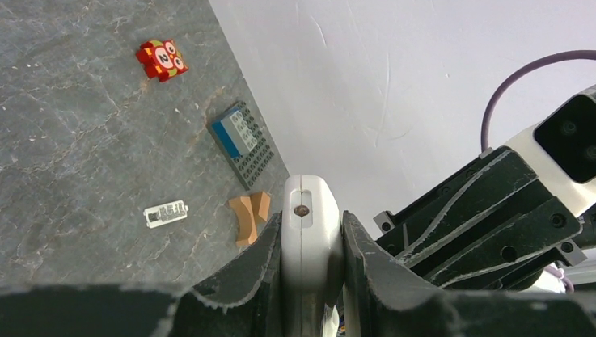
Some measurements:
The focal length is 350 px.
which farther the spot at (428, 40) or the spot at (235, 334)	the spot at (428, 40)
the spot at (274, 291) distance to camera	7 centimetres
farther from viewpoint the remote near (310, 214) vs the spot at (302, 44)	the spot at (302, 44)
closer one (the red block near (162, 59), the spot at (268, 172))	the red block near (162, 59)
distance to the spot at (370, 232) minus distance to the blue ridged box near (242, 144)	26 centimetres
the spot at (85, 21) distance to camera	43 centimetres
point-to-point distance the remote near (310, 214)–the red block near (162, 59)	46 centimetres
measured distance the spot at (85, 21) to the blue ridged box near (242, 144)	25 centimetres
